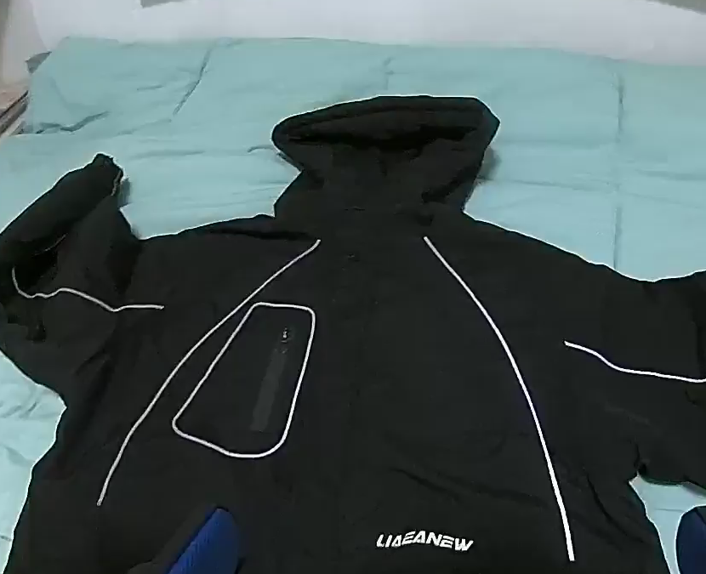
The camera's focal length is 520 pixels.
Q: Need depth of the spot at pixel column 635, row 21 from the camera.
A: 775 millimeters
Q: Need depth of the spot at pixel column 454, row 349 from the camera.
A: 471 millimeters
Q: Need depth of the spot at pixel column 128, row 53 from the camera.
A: 921 millimeters
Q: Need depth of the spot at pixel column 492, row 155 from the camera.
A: 684 millimeters
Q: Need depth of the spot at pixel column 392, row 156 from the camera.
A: 661 millimeters
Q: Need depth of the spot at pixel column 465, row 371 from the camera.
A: 453 millimeters
